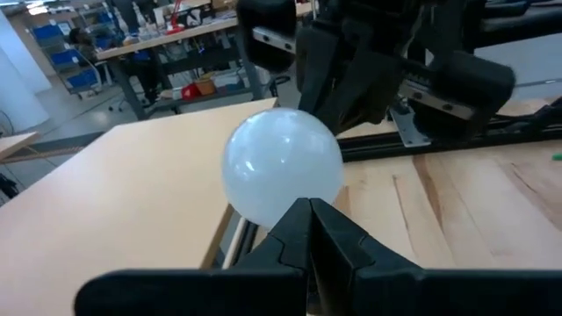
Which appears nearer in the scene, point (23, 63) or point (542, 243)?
point (542, 243)

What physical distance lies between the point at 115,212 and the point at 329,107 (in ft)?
2.064

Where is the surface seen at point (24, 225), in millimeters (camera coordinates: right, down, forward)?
(-626, 156, 679)

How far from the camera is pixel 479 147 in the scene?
21.19 inches

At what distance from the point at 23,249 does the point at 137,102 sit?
2.215 metres

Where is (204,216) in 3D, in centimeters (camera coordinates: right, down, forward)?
(-15.4, 10.8, 55.2)

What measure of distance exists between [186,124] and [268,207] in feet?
3.133

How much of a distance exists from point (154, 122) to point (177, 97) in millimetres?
1750

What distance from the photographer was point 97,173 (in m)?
0.835

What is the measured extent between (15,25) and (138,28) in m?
3.480

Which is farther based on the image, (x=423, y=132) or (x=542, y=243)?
(x=542, y=243)

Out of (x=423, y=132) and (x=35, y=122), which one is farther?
(x=35, y=122)

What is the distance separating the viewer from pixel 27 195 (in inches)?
32.09

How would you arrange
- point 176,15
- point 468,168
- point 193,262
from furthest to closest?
point 176,15 → point 468,168 → point 193,262

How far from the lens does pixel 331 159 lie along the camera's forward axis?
142mm

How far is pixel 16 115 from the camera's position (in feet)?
12.264

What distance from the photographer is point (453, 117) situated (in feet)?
0.646

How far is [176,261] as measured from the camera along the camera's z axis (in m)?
0.467

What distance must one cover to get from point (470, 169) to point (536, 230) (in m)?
0.145

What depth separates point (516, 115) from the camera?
57.7 centimetres

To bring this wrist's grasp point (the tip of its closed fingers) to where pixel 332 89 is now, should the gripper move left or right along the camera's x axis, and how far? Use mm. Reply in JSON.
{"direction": "right", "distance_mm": 22}

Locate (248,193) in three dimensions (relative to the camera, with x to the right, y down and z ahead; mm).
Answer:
(-17, 16, 140)

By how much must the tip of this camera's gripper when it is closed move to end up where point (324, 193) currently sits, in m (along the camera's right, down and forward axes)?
(0.010, -0.003, 0.030)

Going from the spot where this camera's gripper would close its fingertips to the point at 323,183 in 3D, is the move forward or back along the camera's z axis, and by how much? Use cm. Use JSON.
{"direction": "forward", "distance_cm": 3.0}

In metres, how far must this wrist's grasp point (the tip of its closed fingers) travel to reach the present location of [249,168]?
0.043

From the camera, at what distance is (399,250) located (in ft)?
1.290

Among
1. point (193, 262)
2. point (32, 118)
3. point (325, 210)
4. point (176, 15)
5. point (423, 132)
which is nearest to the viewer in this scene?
point (325, 210)
